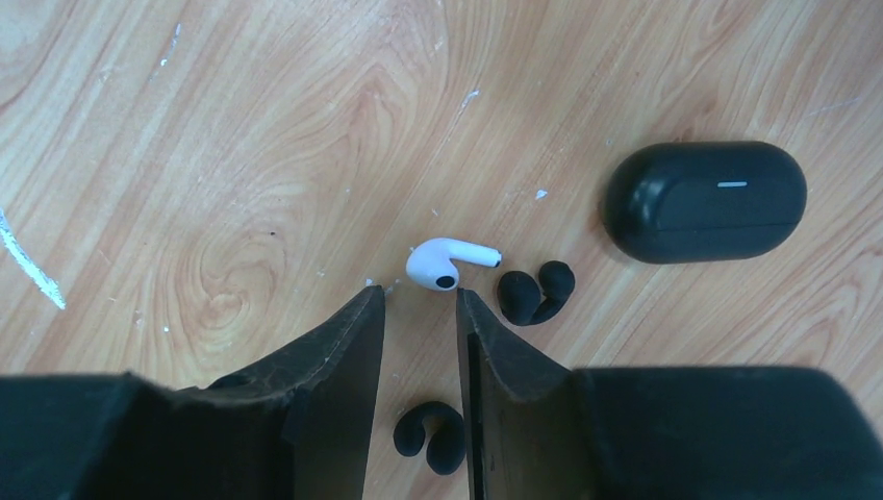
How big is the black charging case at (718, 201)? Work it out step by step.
Physical span ~ 6.4 cm
Edges: (602, 204), (805, 200)
Span in the image = sqrt((805 - 602)**2 + (204 - 200)**2) = 203 px
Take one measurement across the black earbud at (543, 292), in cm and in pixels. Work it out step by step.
Physical span ~ 2.6 cm
Edges: (500, 304), (573, 284)
Span in the image = sqrt((573 - 500)**2 + (304 - 284)**2) = 76 px
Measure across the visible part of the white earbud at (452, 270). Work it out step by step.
Physical span ~ 1.7 cm
Edges: (449, 289), (458, 240)
Span in the image = sqrt((458 - 449)**2 + (289 - 240)**2) = 50 px
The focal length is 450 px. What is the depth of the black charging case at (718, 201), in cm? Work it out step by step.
Depth = focal length * physical span / span in the image = 450 * 6.4 / 203 = 14.2 cm
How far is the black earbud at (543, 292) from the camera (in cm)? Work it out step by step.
Depth = focal length * physical span / span in the image = 450 * 2.6 / 76 = 15.4 cm
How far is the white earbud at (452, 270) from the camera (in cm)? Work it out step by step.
Depth = focal length * physical span / span in the image = 450 * 1.7 / 50 = 15.3 cm
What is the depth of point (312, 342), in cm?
9.8
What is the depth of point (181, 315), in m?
0.14
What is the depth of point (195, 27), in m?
0.13
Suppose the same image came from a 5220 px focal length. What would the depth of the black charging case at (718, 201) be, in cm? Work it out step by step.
Depth = focal length * physical span / span in the image = 5220 * 6.4 / 203 = 164.6 cm
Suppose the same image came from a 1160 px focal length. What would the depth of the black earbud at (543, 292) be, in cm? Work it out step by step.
Depth = focal length * physical span / span in the image = 1160 * 2.6 / 76 = 39.7 cm
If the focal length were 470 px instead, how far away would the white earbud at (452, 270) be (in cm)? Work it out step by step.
Depth = focal length * physical span / span in the image = 470 * 1.7 / 50 = 16.0 cm
